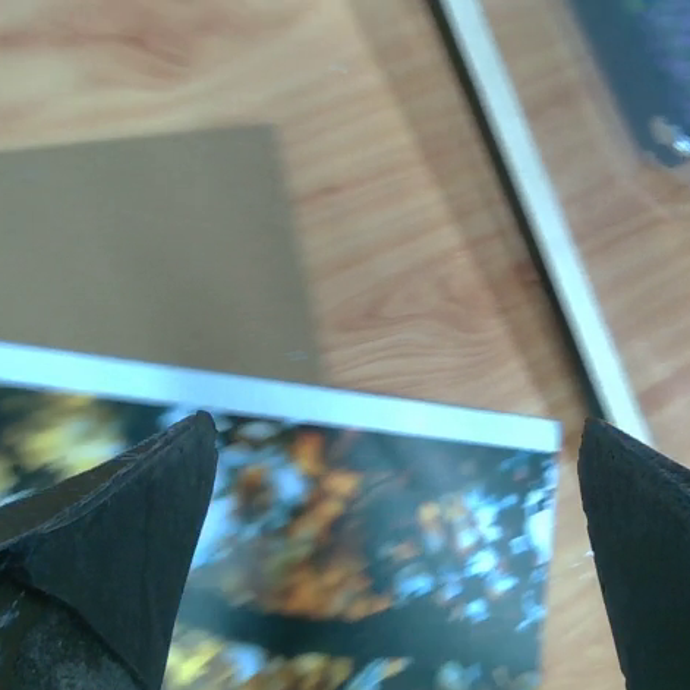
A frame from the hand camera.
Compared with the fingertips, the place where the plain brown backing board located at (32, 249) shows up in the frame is higher.
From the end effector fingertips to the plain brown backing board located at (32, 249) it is 23.1 centimetres.
